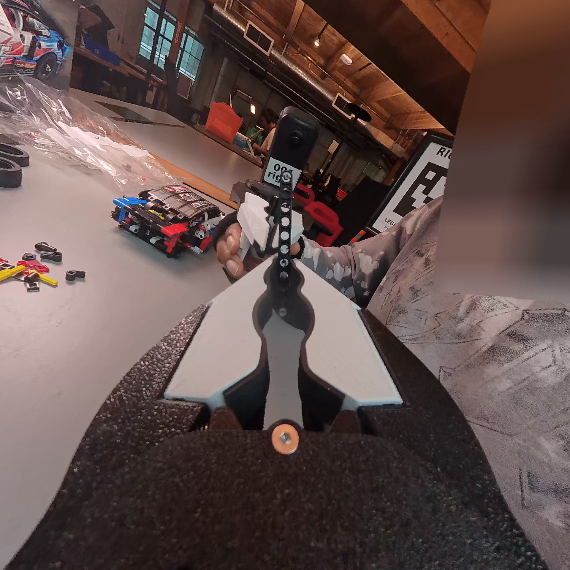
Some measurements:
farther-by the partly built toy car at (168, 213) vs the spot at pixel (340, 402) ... 0.284 m
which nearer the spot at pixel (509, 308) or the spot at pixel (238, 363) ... The spot at pixel (238, 363)
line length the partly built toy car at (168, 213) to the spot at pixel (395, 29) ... 4.210 m
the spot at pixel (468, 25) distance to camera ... 2.879 m
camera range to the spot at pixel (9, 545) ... 0.111 m
